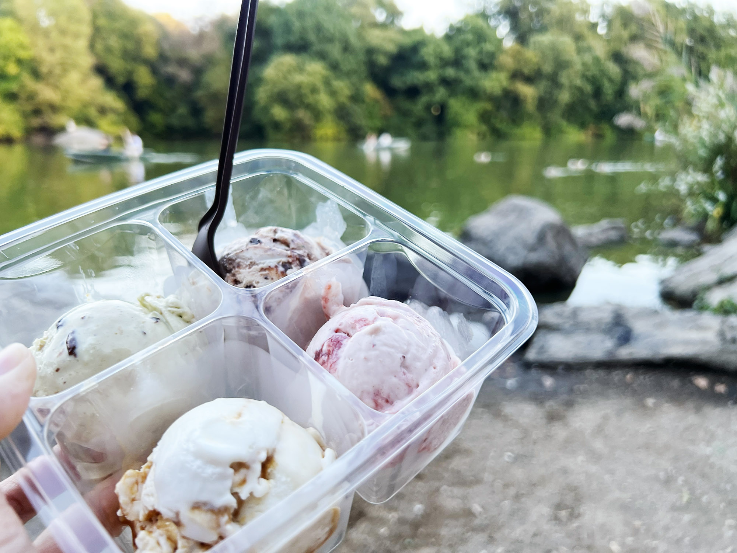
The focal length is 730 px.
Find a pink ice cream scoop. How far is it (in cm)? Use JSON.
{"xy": [380, 350], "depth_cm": 25.9}
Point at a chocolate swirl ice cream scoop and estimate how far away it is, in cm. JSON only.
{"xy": [269, 256], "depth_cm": 28.7}
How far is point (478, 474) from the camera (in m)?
0.428
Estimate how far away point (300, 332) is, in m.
0.281
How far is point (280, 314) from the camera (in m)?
0.277
